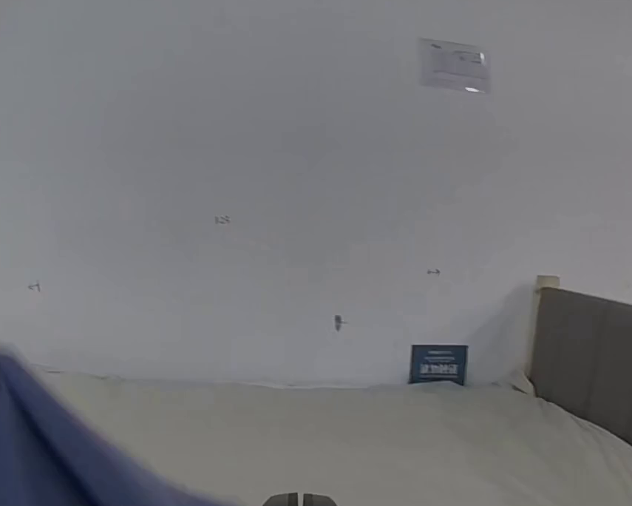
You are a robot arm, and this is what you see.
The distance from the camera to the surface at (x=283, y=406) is 96 centimeters.
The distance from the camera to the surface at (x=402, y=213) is 119 centimeters.
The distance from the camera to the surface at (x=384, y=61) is 119 centimeters.
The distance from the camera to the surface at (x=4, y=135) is 116 centimeters.
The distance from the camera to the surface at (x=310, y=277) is 118 centimeters.
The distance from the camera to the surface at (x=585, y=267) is 120 centimeters.
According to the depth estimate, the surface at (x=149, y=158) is 117 centimeters from the camera.
